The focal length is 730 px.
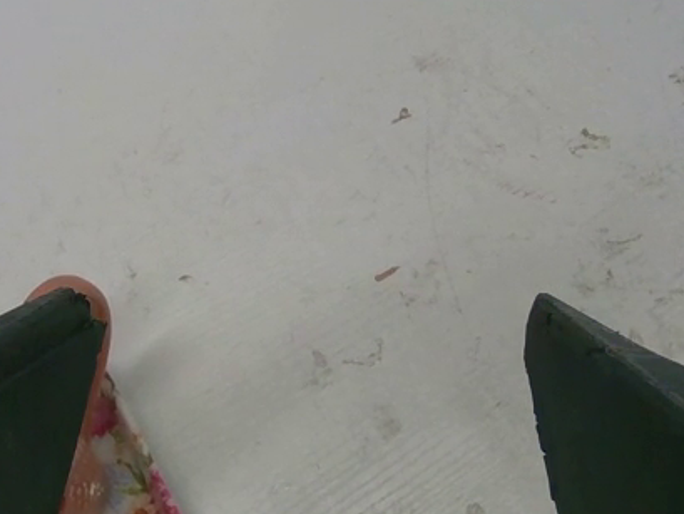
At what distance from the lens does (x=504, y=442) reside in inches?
11.81

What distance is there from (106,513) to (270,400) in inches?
3.19

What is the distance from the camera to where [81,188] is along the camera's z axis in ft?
1.252

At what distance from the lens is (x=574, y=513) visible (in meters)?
0.120

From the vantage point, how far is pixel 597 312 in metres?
0.321

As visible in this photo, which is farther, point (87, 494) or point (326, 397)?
point (326, 397)

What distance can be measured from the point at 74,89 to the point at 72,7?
0.069 metres

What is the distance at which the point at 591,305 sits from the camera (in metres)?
0.322

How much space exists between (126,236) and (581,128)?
0.237 meters

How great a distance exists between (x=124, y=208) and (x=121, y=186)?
0.014 m

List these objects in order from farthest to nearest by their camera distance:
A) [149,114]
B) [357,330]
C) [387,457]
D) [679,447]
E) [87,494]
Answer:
[149,114], [357,330], [387,457], [87,494], [679,447]

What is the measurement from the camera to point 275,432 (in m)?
0.312

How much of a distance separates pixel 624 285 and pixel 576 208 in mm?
43

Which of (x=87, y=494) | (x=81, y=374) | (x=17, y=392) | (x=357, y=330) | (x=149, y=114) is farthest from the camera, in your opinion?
(x=149, y=114)

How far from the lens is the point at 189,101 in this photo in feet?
1.315

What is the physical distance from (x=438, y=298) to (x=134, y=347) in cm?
14.2

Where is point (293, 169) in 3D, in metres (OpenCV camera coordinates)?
(-0.025, -0.045, 0.372)

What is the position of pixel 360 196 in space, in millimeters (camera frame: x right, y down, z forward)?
(9, -30, 361)

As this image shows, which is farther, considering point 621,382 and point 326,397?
point 326,397

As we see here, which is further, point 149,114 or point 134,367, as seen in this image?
point 149,114

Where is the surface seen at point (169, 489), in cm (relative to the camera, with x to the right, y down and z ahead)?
(-7.2, 9.7, 30.5)

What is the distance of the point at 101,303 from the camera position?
0.299 metres

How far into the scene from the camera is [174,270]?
0.353 meters
